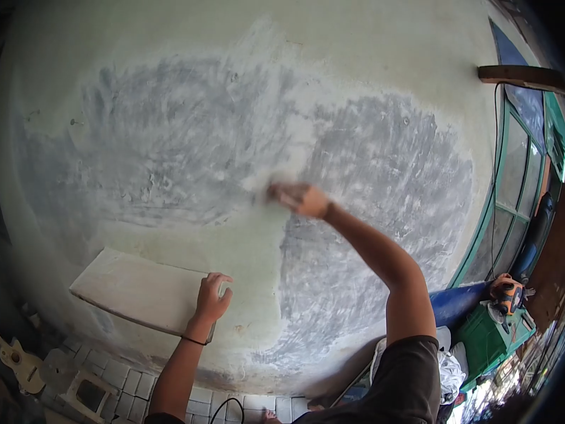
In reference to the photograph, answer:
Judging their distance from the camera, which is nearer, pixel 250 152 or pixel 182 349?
pixel 182 349

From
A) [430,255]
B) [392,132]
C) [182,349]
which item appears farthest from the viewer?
[430,255]

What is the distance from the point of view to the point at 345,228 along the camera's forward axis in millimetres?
427

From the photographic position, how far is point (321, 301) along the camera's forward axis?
688mm

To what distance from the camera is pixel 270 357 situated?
2.740 ft

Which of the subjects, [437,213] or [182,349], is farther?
[437,213]

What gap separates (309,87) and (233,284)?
1.946 ft

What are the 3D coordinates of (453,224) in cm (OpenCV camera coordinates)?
(61.6, 4.2, 59.3)

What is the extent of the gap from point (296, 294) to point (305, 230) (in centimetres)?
23.6

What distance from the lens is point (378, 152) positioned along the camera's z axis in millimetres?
492

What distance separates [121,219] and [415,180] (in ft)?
2.876

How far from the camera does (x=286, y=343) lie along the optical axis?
78.3cm

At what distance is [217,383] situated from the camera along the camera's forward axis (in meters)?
0.968

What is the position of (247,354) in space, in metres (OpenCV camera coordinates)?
(-0.140, 0.637, 0.811)

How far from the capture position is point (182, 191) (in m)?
0.516

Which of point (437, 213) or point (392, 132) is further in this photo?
point (437, 213)

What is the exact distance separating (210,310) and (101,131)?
581 mm

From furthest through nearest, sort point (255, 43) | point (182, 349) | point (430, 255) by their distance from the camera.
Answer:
point (430, 255) > point (255, 43) > point (182, 349)

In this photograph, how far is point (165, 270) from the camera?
1.965 feet

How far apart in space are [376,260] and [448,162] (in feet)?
1.408

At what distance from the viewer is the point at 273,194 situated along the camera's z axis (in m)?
0.512

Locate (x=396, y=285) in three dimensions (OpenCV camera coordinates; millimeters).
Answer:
(198, 122, 320)

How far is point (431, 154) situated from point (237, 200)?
1.830 feet
